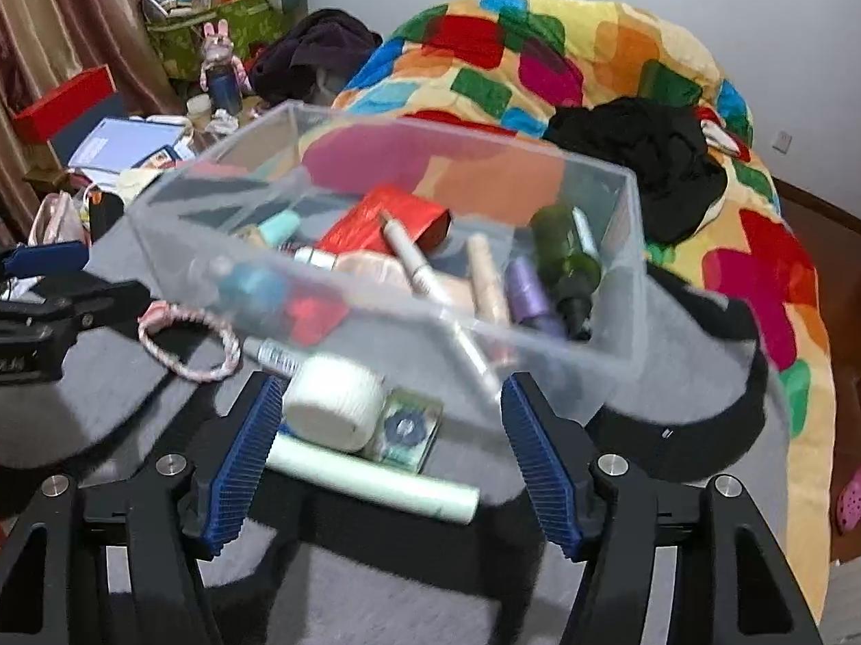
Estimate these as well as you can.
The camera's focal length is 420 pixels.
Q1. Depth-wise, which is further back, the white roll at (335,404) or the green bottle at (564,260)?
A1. The green bottle is deeper.

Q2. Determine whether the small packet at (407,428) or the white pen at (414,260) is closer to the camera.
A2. The small packet, it seems.

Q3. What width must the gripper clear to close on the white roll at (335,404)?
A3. About 3.9 cm, judging by the image.

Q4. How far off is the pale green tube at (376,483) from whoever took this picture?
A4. Roughly 15.5 cm from the viewpoint.

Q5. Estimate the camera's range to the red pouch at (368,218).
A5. The camera is 27.3 cm from the red pouch at (368,218).

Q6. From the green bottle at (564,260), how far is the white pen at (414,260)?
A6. Roughly 8.5 cm in a straight line.

